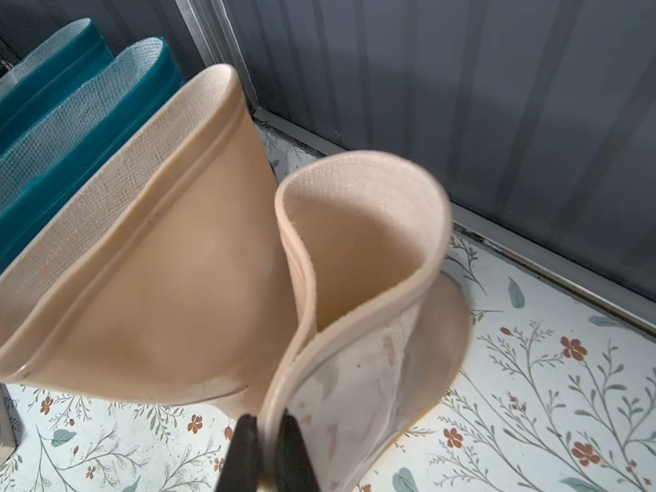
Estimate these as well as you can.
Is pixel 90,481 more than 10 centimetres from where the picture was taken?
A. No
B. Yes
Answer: B
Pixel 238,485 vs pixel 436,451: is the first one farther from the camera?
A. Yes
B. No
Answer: B
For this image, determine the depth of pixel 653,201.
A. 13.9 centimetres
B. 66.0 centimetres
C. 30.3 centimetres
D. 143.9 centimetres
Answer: C
